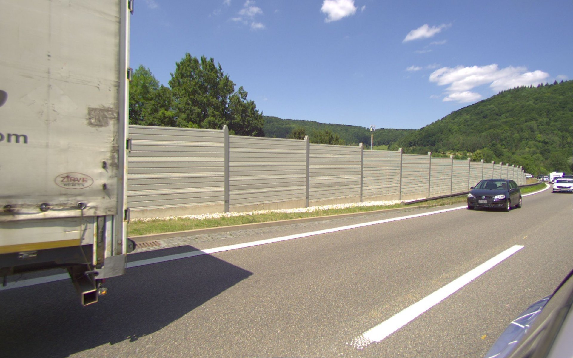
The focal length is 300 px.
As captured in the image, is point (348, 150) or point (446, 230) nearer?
point (446, 230)

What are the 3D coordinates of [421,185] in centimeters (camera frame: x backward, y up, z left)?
(-1985, -62, -931)

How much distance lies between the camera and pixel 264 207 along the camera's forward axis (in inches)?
460

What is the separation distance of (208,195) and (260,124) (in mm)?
29027

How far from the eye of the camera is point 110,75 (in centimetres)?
253

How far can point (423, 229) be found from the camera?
8.50 metres

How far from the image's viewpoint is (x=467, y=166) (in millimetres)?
25219

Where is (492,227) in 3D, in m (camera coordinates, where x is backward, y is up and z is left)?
(-8.91, -1.50, -6.31)

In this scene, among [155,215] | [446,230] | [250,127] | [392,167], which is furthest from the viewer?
[250,127]

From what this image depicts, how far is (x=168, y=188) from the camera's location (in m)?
9.58

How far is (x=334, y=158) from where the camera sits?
14172mm

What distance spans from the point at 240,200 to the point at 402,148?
1164cm

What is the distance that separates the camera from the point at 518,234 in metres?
7.69

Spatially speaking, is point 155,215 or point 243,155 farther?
point 243,155

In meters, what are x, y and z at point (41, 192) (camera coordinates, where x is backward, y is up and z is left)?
(-2.21, -0.12, 1.80)

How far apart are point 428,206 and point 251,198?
919cm

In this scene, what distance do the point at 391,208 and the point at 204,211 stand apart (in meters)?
8.13

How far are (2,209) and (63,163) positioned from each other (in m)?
0.47

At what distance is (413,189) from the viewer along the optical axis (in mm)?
19171

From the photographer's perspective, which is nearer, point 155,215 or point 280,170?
point 155,215

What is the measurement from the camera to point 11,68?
211 centimetres

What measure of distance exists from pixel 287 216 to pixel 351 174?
6172mm

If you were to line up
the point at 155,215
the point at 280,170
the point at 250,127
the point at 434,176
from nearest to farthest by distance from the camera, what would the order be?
the point at 155,215 → the point at 280,170 → the point at 434,176 → the point at 250,127
